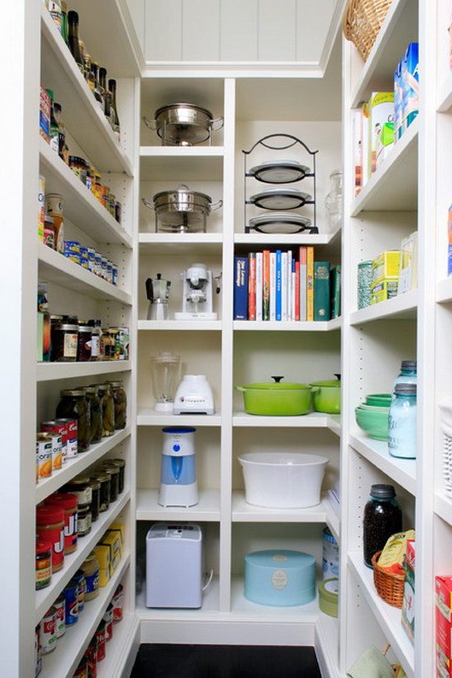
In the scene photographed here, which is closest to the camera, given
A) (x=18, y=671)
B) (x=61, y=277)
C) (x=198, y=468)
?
(x=18, y=671)

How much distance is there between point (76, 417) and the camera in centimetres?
149

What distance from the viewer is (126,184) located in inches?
83.3

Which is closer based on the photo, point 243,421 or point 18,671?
point 18,671

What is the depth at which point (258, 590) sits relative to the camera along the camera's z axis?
2133mm

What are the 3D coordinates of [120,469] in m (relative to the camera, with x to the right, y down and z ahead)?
(-0.41, 0.51, 1.94)

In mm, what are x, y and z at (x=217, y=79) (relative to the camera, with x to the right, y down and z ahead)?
(-35, -1064, 2102)

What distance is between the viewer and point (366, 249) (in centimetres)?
165

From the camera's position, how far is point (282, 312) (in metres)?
2.14

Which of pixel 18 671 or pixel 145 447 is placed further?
pixel 145 447

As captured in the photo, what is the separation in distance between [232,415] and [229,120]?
1224mm

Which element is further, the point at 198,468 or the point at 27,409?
the point at 198,468

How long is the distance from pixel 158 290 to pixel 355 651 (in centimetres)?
156

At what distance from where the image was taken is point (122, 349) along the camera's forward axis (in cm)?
197

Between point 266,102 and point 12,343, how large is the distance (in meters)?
1.78

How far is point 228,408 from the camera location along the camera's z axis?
2078 mm

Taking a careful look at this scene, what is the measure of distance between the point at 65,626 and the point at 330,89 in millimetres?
2191

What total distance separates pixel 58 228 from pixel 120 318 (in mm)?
815

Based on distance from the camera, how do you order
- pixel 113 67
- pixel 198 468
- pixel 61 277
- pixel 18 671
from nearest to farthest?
1. pixel 18 671
2. pixel 61 277
3. pixel 113 67
4. pixel 198 468

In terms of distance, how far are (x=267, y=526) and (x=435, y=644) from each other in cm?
154

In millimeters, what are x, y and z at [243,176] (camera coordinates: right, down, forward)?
(87, -781, 2454)

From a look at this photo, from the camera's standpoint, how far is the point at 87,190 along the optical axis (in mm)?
1479

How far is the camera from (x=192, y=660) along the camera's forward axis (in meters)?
1.92
